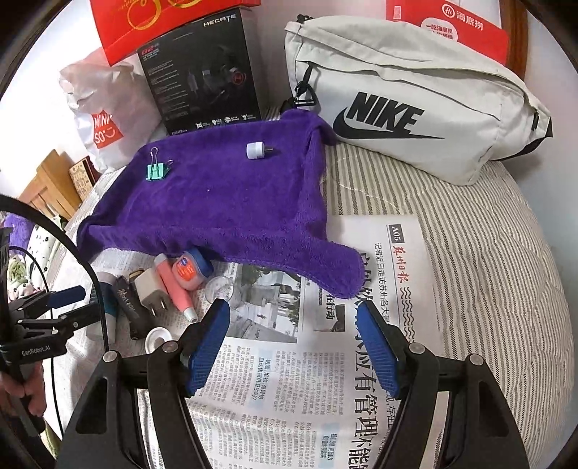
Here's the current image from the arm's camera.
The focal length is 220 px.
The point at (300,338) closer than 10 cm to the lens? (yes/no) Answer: No.
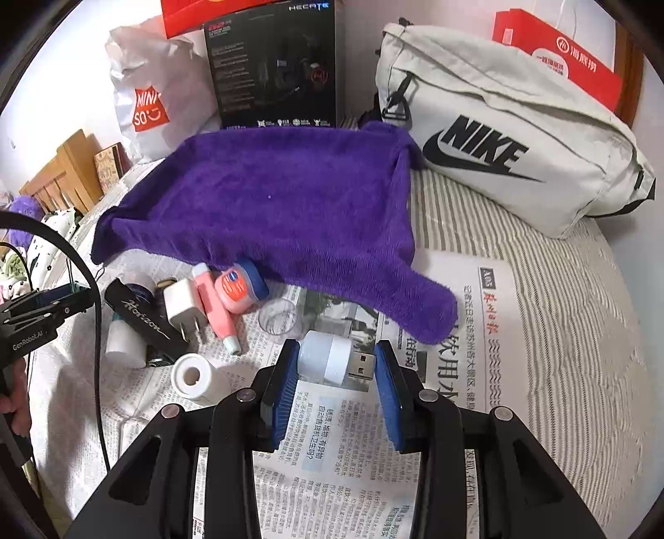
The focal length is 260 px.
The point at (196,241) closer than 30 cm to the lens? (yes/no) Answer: Yes.
